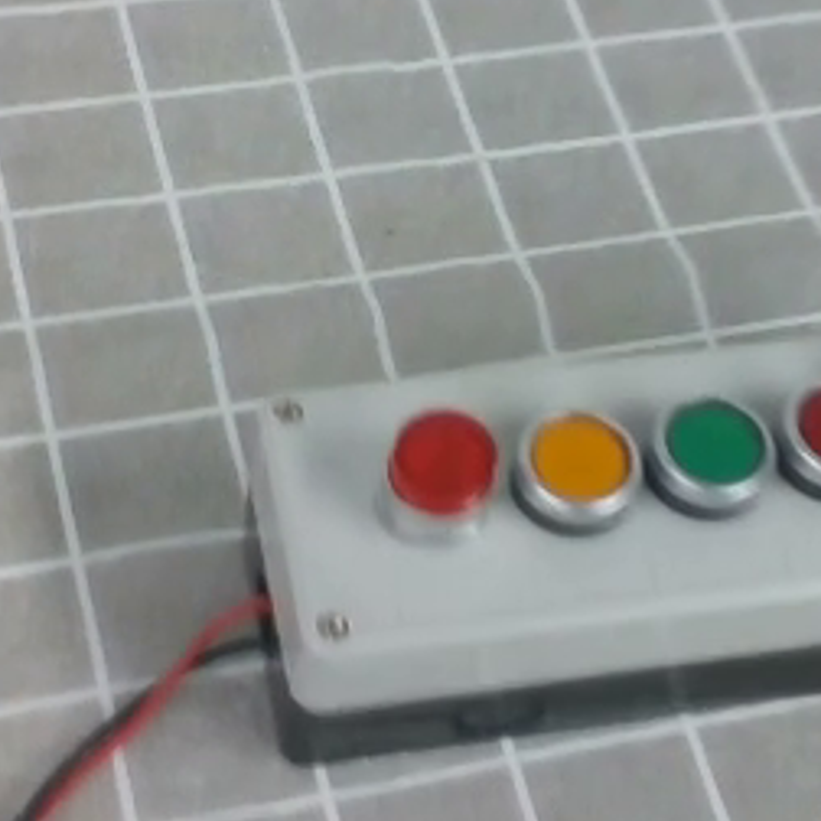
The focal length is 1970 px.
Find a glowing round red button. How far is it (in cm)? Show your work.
Position in the image: (441, 464)
Opposite edges: (389, 464), (496, 464)
Span in pixels = 496 - 389 = 107 px
Actual span ≈ 2.4 cm
Depth = focal length * actual span / span in pixels = 1970 * 2.4 / 107 = 44.2 cm
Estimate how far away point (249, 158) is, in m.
0.595
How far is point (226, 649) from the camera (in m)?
0.499
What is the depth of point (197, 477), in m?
0.531
